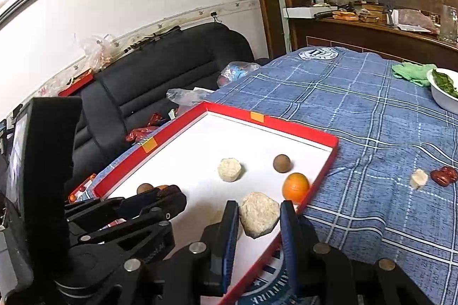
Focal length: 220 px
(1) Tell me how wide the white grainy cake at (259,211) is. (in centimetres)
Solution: 2
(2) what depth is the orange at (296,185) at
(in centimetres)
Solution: 22
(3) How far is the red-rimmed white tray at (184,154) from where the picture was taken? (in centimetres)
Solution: 33
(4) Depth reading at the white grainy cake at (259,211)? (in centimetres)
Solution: 11
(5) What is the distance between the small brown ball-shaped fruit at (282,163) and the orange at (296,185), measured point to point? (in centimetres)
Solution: 5
